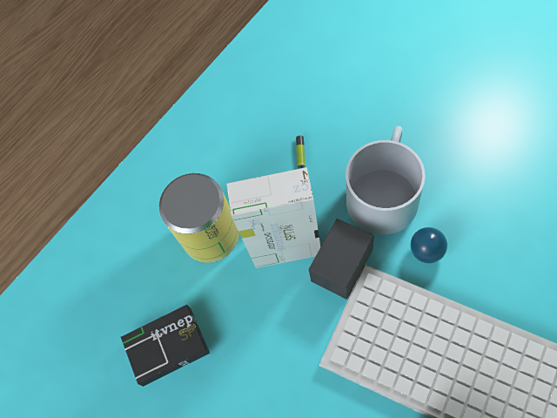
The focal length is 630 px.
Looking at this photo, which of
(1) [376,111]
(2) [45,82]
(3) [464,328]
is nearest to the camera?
(3) [464,328]

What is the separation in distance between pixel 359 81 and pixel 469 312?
347 millimetres

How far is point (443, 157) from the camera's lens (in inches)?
31.70

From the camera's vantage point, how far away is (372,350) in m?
0.703

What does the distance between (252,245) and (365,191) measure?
0.179m

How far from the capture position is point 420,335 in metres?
0.703

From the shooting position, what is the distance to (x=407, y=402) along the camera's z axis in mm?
680

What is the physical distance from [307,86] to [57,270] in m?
0.414

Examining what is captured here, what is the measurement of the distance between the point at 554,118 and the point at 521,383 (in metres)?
0.347

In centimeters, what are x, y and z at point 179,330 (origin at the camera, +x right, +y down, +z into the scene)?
(-11.5, 14.2, 73.1)

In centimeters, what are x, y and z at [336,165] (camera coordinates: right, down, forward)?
(7.6, -5.7, 81.8)

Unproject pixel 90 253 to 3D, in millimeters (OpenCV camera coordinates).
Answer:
(-243, 58, 807)

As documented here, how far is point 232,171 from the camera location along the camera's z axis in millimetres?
831

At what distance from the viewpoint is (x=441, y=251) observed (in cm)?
72.1

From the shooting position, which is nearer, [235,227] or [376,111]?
[235,227]

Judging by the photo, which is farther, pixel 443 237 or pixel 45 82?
pixel 45 82

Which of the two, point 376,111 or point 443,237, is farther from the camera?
point 376,111

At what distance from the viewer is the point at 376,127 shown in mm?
833

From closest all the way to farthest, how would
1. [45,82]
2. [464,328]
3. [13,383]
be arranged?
[464,328]
[13,383]
[45,82]

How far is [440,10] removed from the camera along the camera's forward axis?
2.938 ft

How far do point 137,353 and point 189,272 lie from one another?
117mm

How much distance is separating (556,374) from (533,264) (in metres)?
0.130

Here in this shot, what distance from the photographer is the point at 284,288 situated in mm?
760
